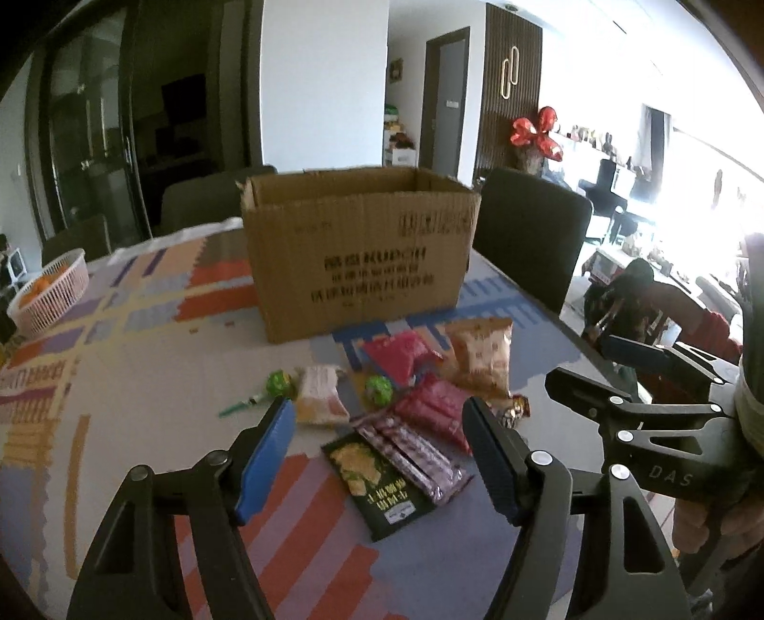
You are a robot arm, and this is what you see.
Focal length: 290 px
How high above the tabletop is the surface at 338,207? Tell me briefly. It's 5.6 inches up.
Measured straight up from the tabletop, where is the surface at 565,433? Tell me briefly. It's 0.0 inches up.
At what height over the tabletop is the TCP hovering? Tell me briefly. The tips are 4.1 inches up.
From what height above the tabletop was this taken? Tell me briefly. The camera is at 8.5 inches.
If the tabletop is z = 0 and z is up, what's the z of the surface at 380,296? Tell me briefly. It's 1.6 inches up.
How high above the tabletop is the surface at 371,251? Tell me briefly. Its height is 3.8 inches.
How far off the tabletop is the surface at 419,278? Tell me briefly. It's 2.2 inches up.
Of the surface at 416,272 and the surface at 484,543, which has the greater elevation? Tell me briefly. The surface at 416,272 is higher.
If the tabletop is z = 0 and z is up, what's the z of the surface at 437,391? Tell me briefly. It's 0.6 inches up.
